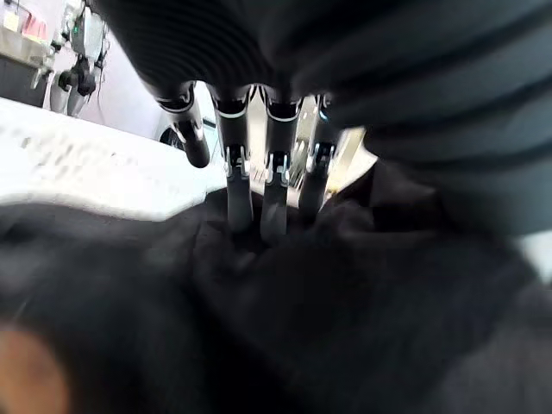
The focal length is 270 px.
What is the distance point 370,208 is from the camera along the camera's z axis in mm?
129

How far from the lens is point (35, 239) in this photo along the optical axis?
10.3cm

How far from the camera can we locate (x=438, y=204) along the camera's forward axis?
97mm

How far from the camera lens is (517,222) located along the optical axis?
0.080 meters

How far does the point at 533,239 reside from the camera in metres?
0.084

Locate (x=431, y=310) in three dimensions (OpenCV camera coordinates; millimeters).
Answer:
(41, 24, 75)

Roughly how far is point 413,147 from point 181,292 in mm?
81

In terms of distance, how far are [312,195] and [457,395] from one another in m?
0.093

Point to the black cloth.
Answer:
(301, 302)

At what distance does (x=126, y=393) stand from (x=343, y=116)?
0.296 ft

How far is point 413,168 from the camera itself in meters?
0.077

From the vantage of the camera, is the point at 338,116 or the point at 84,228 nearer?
the point at 338,116

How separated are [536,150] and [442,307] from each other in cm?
4.5

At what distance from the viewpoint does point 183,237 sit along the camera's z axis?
108 mm

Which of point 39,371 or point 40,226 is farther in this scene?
point 40,226

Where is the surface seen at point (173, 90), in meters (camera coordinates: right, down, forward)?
(-0.034, -0.041, 0.084)

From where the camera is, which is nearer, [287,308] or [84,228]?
[287,308]

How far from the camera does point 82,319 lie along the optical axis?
0.082m
